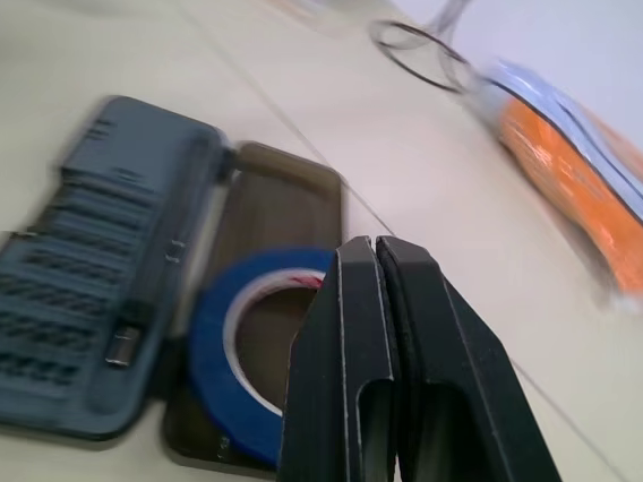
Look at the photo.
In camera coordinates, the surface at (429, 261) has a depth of 7.8 centimeters.
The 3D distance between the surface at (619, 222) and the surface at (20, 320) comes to 42.6 centimeters.
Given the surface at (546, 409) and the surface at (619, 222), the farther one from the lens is the surface at (619, 222).
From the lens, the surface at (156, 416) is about 17.4 centimeters away.
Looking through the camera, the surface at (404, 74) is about 53.8 centimeters away.
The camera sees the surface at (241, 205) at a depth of 26.9 centimeters.
